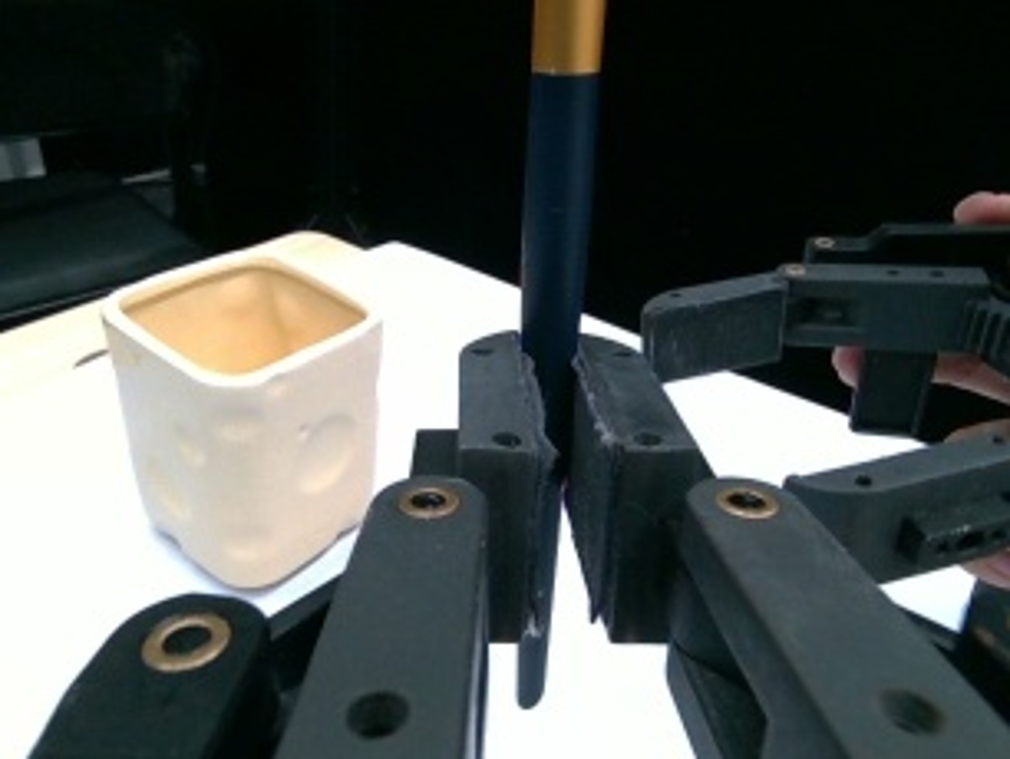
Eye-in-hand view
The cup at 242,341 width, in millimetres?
94 mm
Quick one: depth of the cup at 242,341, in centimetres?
31.7 cm
